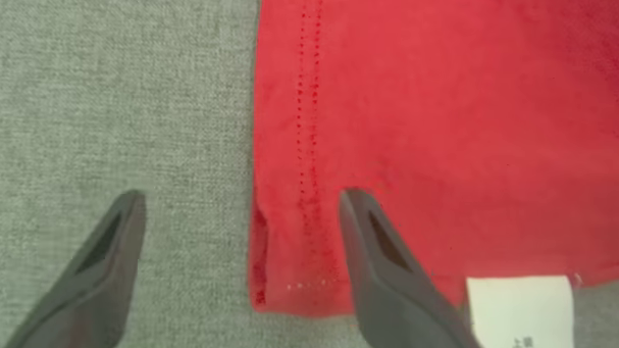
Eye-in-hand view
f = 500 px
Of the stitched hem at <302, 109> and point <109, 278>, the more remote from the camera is the stitched hem at <302, 109>.
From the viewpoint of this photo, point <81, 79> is 13.0 cm away.
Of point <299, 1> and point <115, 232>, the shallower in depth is point <115, 232>.
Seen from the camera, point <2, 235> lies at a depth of 11.9 cm.
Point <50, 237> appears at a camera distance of 12.1 cm.
